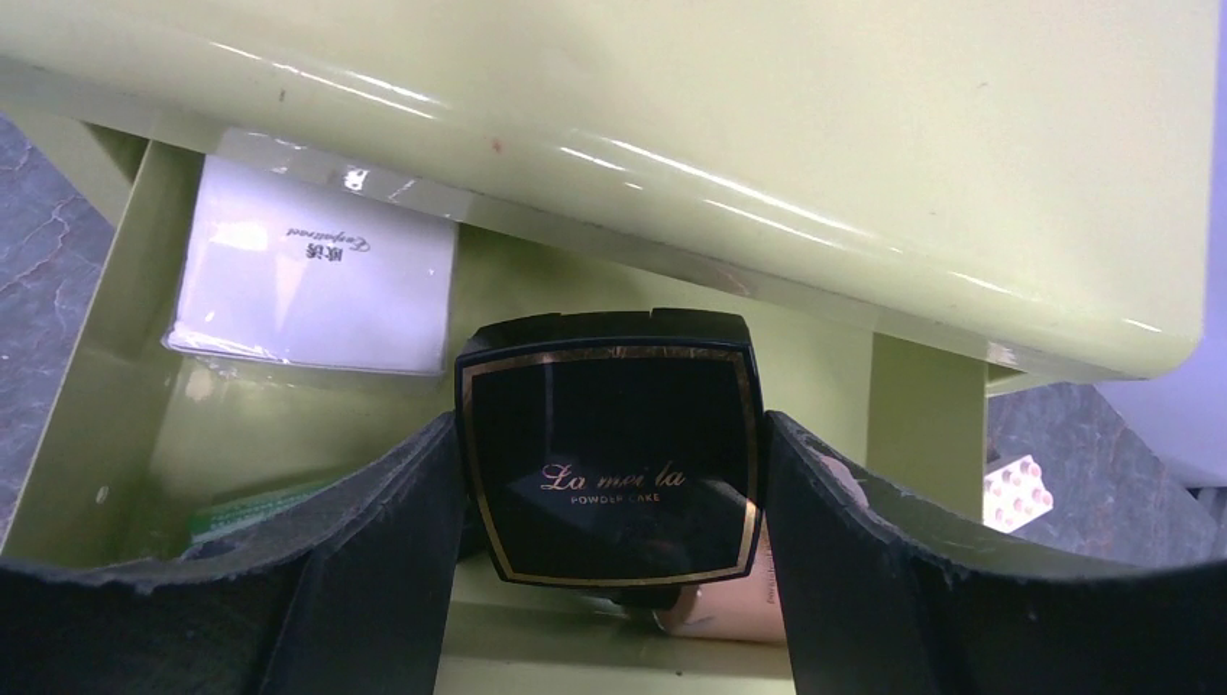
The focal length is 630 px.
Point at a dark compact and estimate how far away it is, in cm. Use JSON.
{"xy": [614, 435], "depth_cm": 13.0}
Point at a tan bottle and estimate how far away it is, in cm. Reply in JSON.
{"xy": [724, 608], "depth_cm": 17.3}
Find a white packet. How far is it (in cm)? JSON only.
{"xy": [311, 268], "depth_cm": 14.2}
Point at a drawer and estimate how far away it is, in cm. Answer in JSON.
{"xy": [116, 377], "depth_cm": 13.7}
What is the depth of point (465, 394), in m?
0.128
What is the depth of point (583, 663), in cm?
13.8
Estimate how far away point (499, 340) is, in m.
0.131
